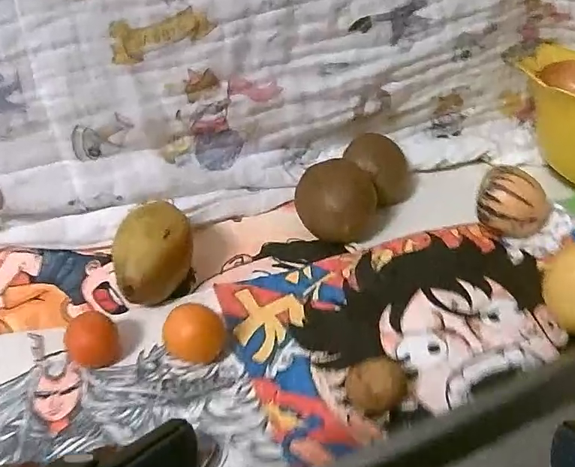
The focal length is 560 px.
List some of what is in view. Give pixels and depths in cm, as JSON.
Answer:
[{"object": "metal tray", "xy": [520, 430], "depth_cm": 23.8}]

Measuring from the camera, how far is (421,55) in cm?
43.5

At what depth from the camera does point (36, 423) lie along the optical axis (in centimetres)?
27.0

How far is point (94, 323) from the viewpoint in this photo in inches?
12.04

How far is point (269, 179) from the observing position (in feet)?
1.44

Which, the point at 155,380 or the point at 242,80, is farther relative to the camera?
the point at 242,80

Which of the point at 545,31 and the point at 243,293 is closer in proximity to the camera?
the point at 243,293

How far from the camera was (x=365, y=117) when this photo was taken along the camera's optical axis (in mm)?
450

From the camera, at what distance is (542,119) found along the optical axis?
0.43 metres

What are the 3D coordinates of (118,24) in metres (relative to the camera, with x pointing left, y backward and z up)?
(0.117, -0.346, 0.141)

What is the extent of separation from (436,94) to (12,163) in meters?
0.35

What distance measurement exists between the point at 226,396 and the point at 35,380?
0.391 feet

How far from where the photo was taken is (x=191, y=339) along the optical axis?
0.962ft

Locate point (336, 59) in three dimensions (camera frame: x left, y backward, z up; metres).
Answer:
(-0.035, -0.415, 0.135)

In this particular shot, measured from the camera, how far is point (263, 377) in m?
0.29

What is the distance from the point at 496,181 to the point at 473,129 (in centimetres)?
15.2

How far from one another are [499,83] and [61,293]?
41.8 centimetres

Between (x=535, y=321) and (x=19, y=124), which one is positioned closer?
(x=535, y=321)
